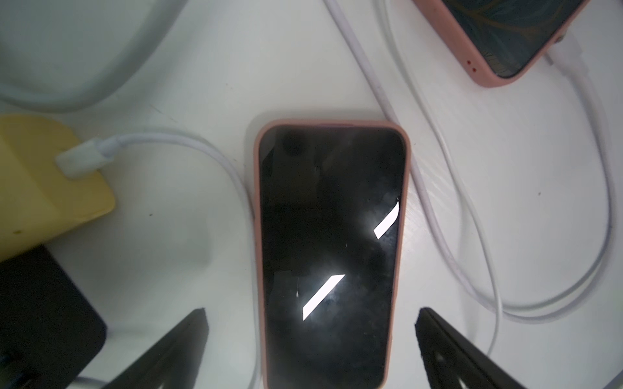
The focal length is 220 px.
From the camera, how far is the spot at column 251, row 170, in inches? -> Maybe 4.2 inches.
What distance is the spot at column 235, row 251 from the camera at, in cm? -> Looks like 11.5 centimetres.
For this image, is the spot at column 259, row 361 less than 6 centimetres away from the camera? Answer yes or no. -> No
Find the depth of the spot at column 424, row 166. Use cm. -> The spot at column 424, row 166 sits about 11.6 centimetres away.
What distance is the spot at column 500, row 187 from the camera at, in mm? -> 123 millimetres from the camera.
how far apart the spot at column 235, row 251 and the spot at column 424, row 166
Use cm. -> Close to 10.9 centimetres.
